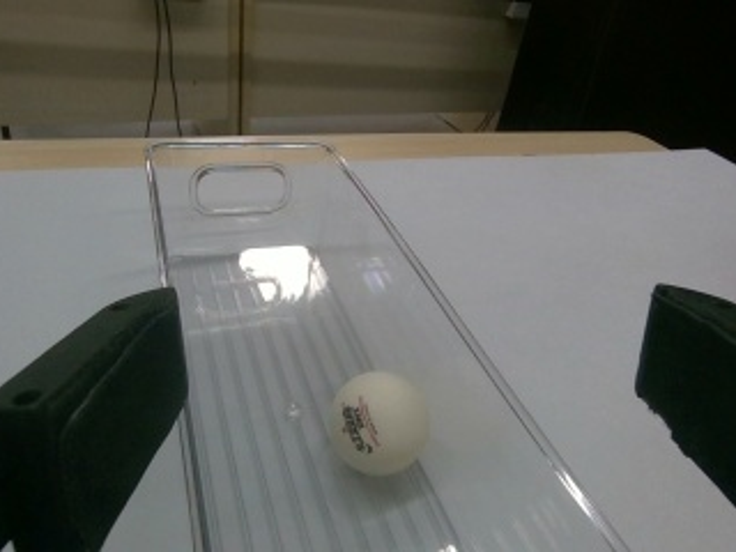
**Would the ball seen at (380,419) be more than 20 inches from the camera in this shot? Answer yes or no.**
No.

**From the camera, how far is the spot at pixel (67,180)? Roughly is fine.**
Roughly 14 inches.

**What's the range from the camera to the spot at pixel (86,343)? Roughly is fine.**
Roughly 3 inches.

